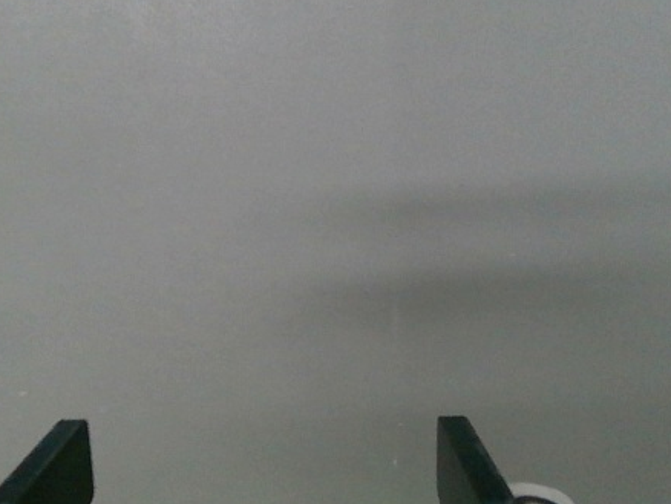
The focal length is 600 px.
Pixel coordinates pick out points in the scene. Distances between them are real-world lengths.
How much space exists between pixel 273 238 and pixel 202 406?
0.190m

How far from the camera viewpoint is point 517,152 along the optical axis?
20.78 inches

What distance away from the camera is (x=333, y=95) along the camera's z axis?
1.660 feet

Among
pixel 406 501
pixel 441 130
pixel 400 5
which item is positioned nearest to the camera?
pixel 400 5

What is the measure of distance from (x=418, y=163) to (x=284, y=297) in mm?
175

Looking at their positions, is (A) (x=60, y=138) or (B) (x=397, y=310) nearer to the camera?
(A) (x=60, y=138)

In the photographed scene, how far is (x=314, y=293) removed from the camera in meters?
0.560

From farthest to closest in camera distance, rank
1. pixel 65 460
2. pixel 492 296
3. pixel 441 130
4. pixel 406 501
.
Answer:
1. pixel 406 501
2. pixel 492 296
3. pixel 441 130
4. pixel 65 460

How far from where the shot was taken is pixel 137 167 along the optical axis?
51.8cm

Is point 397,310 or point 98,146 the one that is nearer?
point 98,146

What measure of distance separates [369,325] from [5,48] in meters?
0.407

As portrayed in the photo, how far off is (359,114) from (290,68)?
0.232 feet

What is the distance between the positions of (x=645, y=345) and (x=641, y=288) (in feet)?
0.196

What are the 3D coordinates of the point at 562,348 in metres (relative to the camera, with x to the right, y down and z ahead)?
(0.219, 0.093, 0.586)

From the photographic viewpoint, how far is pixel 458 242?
0.551 m

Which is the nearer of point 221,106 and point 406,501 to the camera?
point 221,106

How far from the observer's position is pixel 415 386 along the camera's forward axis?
0.593 m

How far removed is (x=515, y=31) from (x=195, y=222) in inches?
12.68

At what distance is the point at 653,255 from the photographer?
0.562 metres

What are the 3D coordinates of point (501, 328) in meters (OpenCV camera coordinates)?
(0.158, 0.073, 0.578)

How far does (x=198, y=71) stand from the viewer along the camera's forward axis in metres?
0.495

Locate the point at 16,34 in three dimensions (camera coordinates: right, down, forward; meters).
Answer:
(-0.271, -0.184, 0.480)

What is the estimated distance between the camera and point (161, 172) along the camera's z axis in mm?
520
